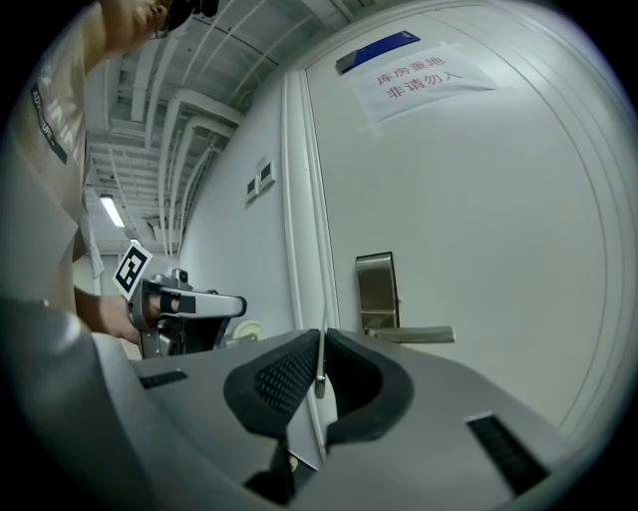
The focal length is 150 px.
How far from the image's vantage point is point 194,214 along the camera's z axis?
65.09 inches

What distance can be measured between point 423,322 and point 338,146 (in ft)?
1.383

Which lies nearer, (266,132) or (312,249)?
(312,249)

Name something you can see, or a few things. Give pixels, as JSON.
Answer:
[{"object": "thin silver metal key", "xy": [319, 368]}]

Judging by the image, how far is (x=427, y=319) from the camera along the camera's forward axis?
0.213 m

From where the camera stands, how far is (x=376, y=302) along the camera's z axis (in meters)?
0.261

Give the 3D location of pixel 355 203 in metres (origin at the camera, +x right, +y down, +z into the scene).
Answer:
(0.068, -0.110, 0.301)

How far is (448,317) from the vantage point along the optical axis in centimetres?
19.3

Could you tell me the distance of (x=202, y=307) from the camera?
0.453 feet

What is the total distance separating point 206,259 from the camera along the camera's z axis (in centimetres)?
105.2

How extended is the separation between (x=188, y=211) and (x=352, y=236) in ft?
9.978

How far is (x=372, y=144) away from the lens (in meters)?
0.272

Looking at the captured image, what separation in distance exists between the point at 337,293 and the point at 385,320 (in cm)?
11.6

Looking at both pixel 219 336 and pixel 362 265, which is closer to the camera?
pixel 219 336

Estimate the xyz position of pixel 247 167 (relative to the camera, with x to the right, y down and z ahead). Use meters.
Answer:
(-0.363, -0.433, 0.628)

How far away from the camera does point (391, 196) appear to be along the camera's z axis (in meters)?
0.255

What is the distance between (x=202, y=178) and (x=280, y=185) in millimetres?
1839
